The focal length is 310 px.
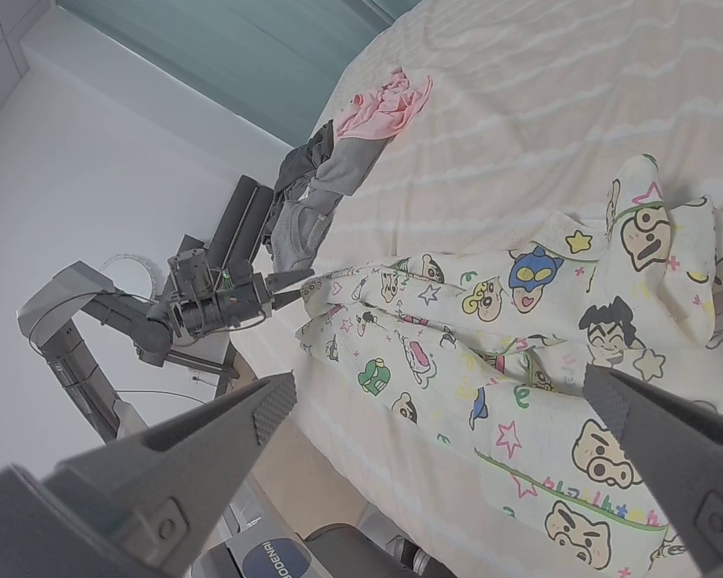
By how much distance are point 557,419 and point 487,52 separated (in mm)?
550

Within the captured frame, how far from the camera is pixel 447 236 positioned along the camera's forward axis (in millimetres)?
353

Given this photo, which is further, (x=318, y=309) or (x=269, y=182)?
(x=269, y=182)

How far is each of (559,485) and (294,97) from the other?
8.000ft

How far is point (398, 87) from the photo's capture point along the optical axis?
628mm

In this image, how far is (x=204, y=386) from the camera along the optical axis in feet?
8.57

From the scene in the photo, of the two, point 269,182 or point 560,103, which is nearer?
point 560,103

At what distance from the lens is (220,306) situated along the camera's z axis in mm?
456

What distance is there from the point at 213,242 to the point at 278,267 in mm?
1915

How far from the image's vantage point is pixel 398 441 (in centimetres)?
33.3

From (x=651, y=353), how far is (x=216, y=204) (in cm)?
284.4

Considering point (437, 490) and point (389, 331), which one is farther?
point (389, 331)

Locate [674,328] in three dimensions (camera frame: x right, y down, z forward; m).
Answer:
(0.157, 0.030, 0.110)

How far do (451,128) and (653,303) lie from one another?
397mm

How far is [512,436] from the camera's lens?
0.20 metres

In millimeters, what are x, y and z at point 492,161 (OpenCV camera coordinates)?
(154, -150, 324)

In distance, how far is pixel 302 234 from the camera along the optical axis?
2.327 feet

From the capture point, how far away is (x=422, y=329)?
32.3cm

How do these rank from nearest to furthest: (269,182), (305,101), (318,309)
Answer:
1. (318,309)
2. (305,101)
3. (269,182)

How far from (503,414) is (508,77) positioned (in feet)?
1.41

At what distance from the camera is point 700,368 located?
10.8 centimetres

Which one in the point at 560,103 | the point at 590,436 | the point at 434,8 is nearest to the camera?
the point at 590,436

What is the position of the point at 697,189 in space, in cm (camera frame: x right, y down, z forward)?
(24.0, -6.0, 13.0)
